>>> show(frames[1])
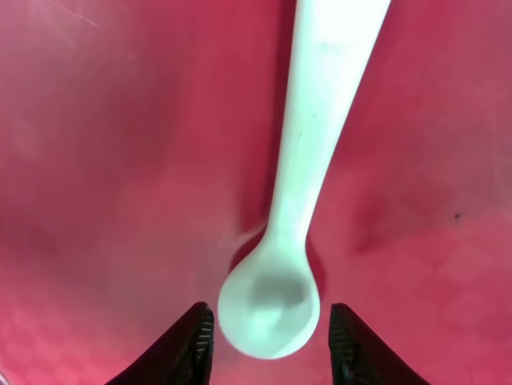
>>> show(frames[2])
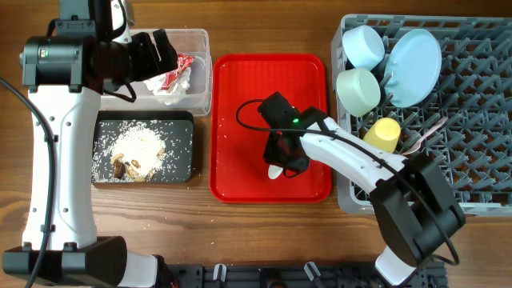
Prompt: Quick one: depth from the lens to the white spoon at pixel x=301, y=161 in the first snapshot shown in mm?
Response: ~95 mm.

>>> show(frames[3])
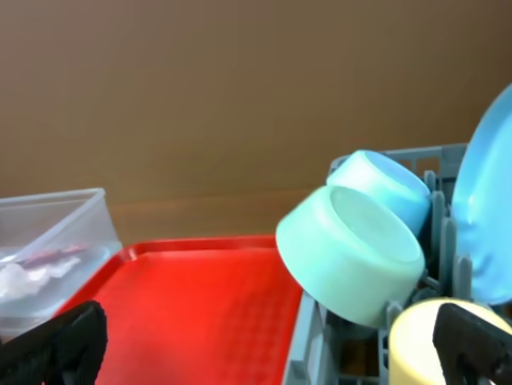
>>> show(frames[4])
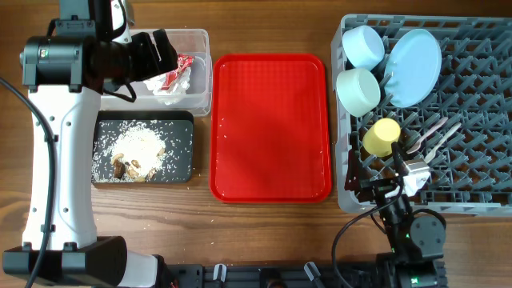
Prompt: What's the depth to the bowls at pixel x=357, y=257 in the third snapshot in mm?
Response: ~220 mm.

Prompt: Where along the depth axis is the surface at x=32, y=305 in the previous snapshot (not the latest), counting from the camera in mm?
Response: ~444 mm.

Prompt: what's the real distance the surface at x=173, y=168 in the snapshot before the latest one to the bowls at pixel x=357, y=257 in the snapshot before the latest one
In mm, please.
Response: ~529 mm.

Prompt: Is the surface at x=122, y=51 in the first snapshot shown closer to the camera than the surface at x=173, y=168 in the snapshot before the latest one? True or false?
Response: True.

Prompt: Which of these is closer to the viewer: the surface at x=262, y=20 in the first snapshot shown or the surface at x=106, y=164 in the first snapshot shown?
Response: The surface at x=262, y=20 in the first snapshot shown.

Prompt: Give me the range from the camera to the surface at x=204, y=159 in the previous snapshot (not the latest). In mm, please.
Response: ~666 mm.

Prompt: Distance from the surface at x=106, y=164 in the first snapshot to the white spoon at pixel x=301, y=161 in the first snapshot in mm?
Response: ~64 mm.

